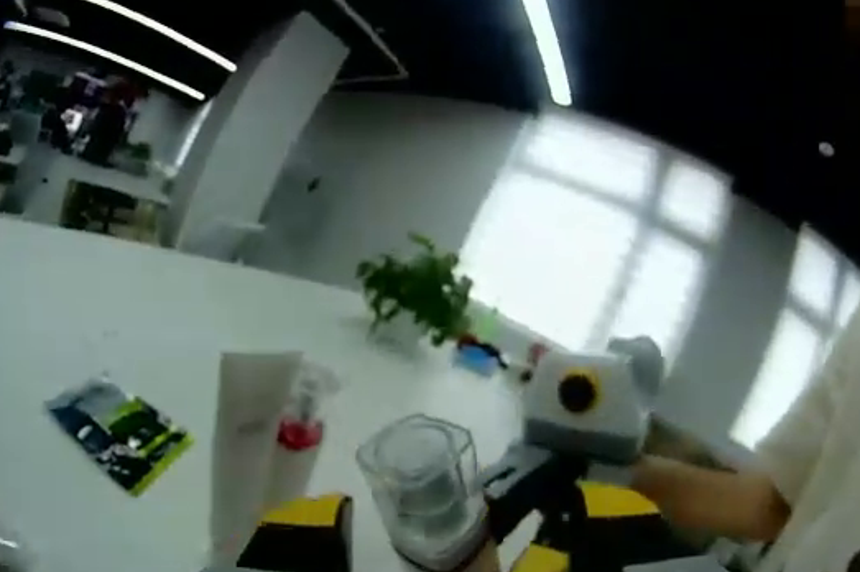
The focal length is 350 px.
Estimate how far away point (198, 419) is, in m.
0.316
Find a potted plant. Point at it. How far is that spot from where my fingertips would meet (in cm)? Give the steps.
Where the fingertips would meet: at (451, 464), depth ~ 12.4 cm
Potted plant: at (415, 296), depth ~ 99.6 cm
Forward = object depth - fingertip depth = 99.6 - 12.4 = 87.2 cm
Right of the fingertips ~ -12.1 cm
Down from the fingertips ~ -14.4 cm
Total distance = sqrt(forward**2 + right**2 + down**2) = sqrt(87.2**2 + (-12.1)**2 + (-14.4)**2) = 89.2 cm
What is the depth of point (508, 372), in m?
1.466
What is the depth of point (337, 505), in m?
0.093
